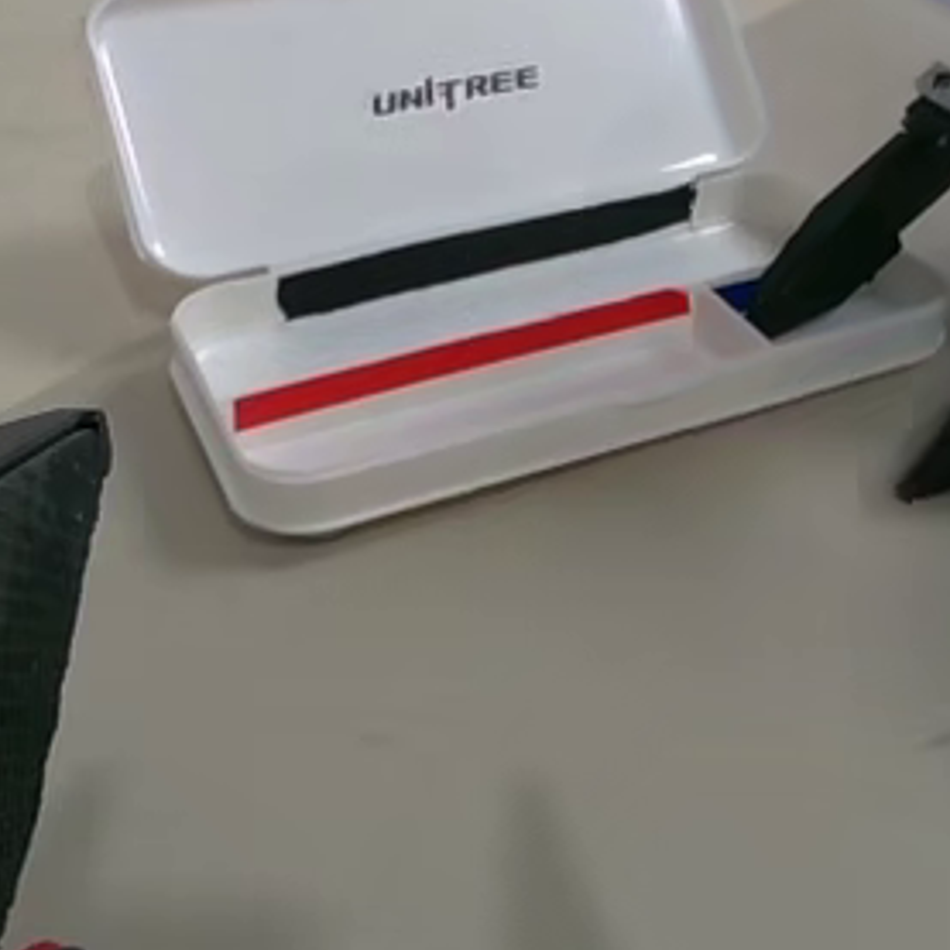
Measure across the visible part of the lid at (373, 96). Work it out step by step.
Physical size ≈ 18.9 cm
Edges: (118, 148), (734, 25)
Apparent size = √((734 − 118)² + (148 − 25)²) = 628 px
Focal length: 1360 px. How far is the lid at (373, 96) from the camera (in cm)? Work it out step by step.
Distance from the camera = focal length × physical size ÷ apparent size = 1360 × 18.9 ÷ 628 = 40.9 cm
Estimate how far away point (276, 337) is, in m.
0.369
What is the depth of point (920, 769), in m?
0.252
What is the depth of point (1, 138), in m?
0.501
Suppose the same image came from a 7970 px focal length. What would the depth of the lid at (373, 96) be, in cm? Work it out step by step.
Distance from the camera = focal length × physical size ÷ apparent size = 7970 × 18.9 ÷ 628 = 239.9 cm
